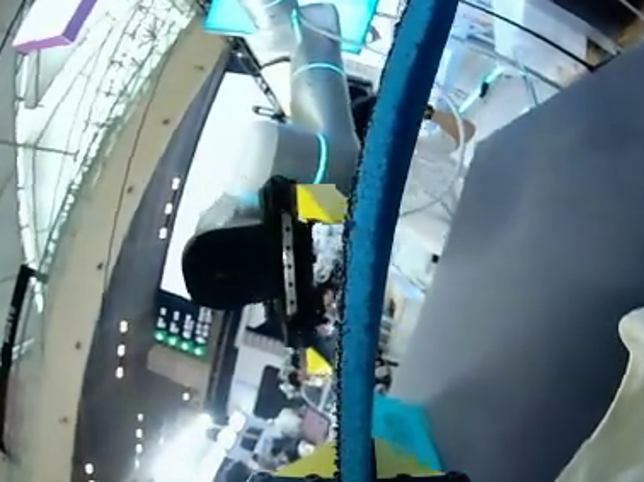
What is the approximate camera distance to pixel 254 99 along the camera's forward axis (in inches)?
248.04

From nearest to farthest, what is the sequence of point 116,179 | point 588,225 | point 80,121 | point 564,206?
point 588,225, point 564,206, point 80,121, point 116,179

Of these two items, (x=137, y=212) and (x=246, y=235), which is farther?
(x=137, y=212)

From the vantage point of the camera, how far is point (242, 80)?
6.309 meters

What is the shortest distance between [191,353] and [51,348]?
2850 millimetres

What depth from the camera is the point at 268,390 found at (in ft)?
20.346

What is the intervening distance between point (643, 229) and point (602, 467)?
0.227 meters

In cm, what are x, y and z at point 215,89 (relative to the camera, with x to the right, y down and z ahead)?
(-209.6, -300.3, 641.1)

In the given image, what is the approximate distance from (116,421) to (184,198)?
4544mm

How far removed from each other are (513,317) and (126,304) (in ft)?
21.972

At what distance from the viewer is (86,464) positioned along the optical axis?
469.3 cm

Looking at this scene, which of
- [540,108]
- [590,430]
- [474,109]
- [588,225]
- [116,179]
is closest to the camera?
[590,430]

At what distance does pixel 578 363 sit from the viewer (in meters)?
0.270

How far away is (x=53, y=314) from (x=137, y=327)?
185.0 cm

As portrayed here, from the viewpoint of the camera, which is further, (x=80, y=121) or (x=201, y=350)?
(x=201, y=350)

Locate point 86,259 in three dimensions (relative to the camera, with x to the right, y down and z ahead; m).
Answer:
(-3.902, 0.133, 5.039)

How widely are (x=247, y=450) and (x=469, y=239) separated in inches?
268.99

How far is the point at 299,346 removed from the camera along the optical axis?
0.904ft

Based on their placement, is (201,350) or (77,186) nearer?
(77,186)

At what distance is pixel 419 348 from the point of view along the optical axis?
0.824 meters

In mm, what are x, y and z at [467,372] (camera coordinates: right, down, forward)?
(235, 208, 520)

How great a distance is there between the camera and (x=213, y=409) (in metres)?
6.440

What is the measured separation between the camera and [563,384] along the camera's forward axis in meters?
0.282
